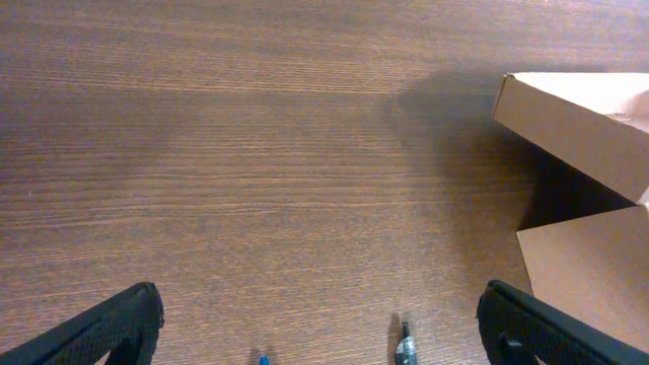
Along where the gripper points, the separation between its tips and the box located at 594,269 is 104 mm.
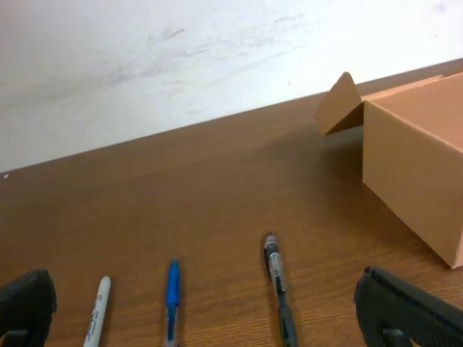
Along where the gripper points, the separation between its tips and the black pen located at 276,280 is 134 mm.
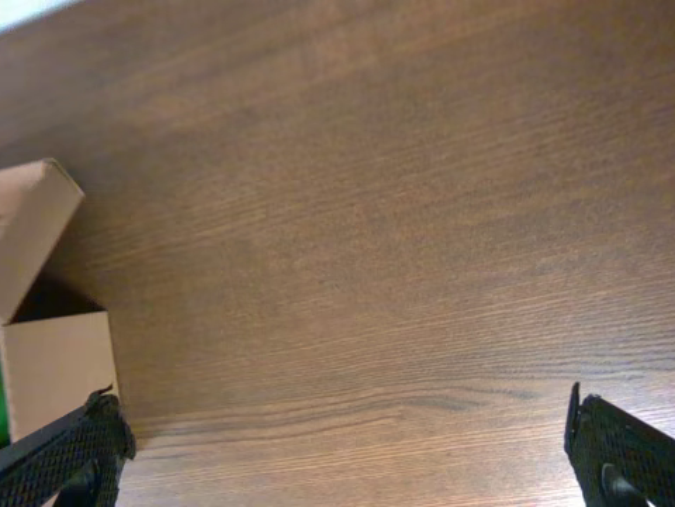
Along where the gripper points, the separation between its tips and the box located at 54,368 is 197 mm.
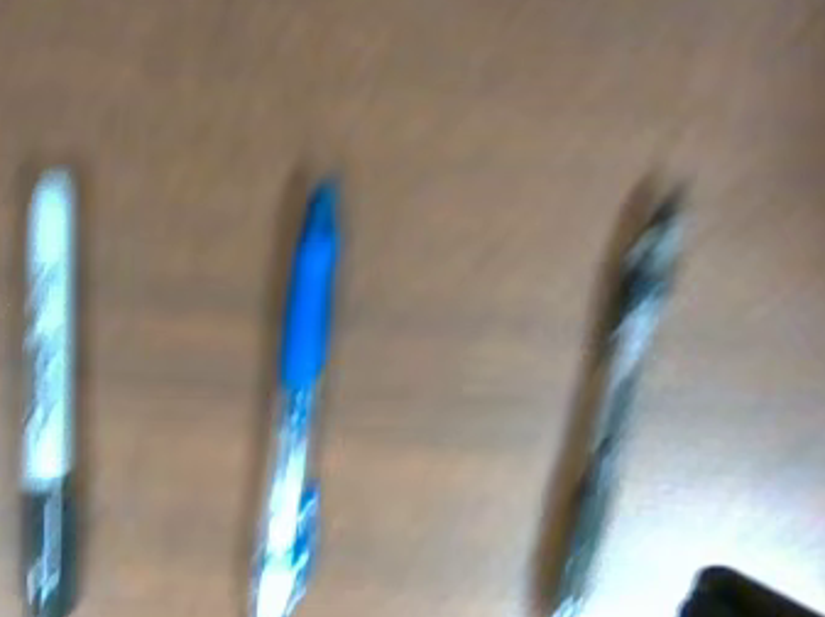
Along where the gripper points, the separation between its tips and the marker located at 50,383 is 128 mm.
